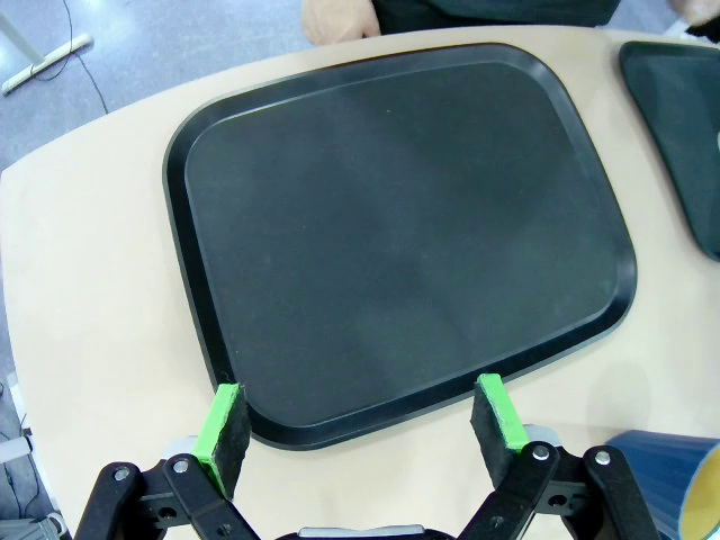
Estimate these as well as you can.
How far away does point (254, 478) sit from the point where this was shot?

25.8cm

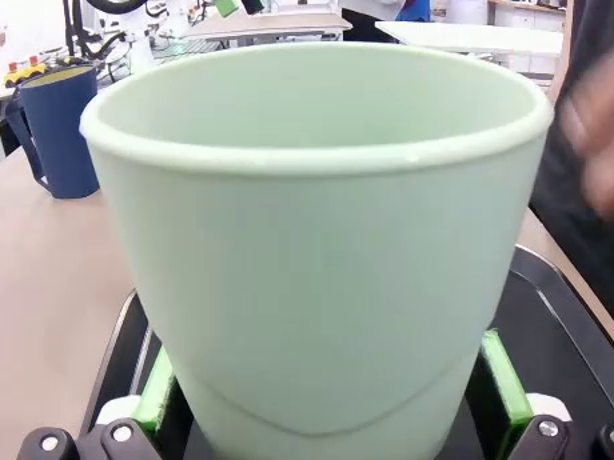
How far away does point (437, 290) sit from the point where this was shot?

6.5cm

